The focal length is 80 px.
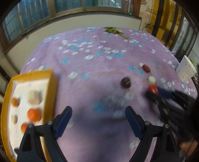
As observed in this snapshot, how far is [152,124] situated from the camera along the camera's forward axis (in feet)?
0.42

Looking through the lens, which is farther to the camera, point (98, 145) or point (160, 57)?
point (160, 57)

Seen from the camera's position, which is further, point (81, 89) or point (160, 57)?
point (160, 57)

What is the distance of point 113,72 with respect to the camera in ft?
0.66

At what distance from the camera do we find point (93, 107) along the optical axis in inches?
6.12

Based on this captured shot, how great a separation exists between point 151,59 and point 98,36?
0.28 metres

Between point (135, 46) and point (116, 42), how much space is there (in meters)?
0.09

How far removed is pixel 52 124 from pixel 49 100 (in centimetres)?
8.6

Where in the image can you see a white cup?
[186, 71]

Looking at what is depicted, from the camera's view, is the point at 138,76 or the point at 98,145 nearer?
the point at 98,145

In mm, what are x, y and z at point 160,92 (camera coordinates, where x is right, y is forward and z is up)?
(141, 129, -15)

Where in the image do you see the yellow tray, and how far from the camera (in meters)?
(51, 89), 0.151 meters

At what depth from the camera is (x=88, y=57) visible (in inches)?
9.30

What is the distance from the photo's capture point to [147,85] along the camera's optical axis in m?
0.18

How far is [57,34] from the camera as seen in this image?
37.3 cm

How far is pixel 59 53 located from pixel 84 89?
20.6 cm

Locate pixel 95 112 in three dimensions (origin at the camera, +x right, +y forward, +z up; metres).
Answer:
(-0.006, 0.150, -0.055)

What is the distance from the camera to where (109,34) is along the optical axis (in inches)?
13.52

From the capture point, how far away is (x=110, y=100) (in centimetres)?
16.2
